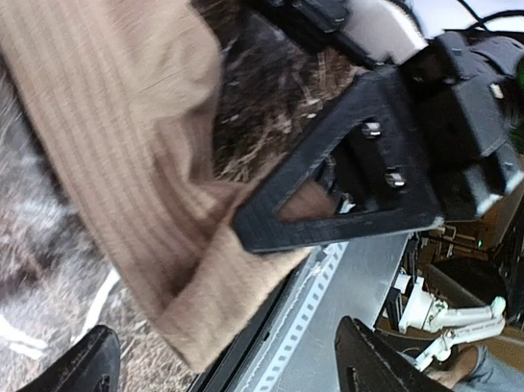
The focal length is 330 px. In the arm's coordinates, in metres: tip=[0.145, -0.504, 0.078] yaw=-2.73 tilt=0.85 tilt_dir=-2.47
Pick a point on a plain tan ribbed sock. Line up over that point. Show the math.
Plain tan ribbed sock: at (110, 53)
Where the gripper would land: (221, 337)
Offset right in the image ≈ -0.004 m
Offset up in the image ≈ 0.088 m
Image right, in the arm's axes = (cos(yaw), sin(yaw)) = (cos(-2.73), sin(-2.73)) = (-0.916, -0.400)
Image up, in the arm's axes = (-sin(yaw), cos(yaw)) = (0.400, -0.916)
Move = offset right · image right + offset up · image up = -0.004 · (-0.916, -0.400) + 0.088 · (0.400, -0.916) = (0.039, -0.079) m
Target = tip + move = (0.145, -0.504) + (0.039, -0.079) = (0.184, -0.583) m
Distance to move = √(0.039² + (-0.079)²) = 0.088 m
Lined up to begin with (within 0.02 m)? 0.088 ≥ 0.02, so no
